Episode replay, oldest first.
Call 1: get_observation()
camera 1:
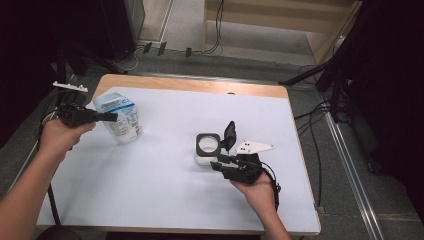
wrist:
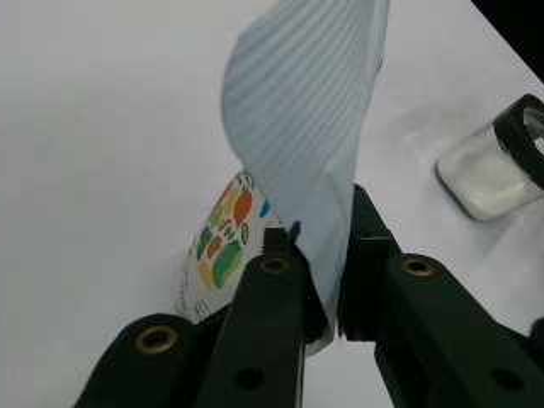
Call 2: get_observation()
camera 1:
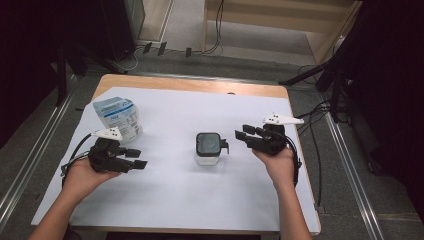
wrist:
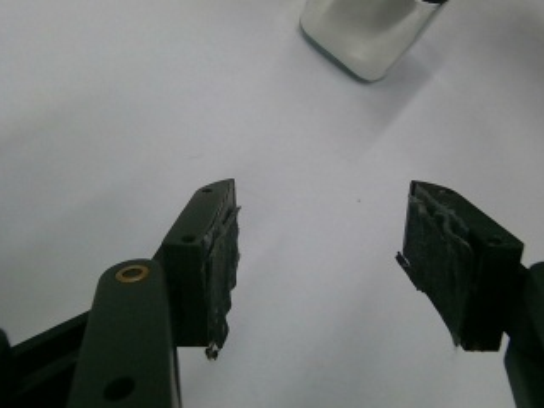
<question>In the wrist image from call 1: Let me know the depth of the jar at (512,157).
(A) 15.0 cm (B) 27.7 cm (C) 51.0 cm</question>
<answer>B</answer>
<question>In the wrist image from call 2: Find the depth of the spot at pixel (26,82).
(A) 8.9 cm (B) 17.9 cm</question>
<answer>B</answer>
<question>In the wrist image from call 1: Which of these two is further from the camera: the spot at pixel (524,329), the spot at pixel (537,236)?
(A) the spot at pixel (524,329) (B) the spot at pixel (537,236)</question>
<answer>B</answer>
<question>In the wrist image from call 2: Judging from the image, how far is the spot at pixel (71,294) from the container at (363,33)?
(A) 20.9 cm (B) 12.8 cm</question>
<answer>A</answer>
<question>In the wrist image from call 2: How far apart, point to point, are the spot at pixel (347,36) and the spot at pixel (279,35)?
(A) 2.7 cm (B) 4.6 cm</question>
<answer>B</answer>
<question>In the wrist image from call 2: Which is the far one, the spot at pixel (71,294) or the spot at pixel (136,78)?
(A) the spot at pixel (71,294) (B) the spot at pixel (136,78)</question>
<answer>B</answer>
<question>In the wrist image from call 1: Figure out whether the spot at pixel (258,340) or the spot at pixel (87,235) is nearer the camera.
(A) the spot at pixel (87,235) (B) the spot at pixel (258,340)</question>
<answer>B</answer>
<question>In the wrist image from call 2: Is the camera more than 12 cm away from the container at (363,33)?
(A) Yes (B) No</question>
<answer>A</answer>
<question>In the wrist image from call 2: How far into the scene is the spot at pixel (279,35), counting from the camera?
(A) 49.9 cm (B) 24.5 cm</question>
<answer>B</answer>
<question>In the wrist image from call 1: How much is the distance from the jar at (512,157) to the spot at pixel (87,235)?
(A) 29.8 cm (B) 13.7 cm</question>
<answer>A</answer>
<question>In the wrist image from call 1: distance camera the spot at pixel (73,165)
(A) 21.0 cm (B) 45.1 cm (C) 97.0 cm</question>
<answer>A</answer>
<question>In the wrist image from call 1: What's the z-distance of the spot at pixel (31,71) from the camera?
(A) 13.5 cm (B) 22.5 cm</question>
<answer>B</answer>
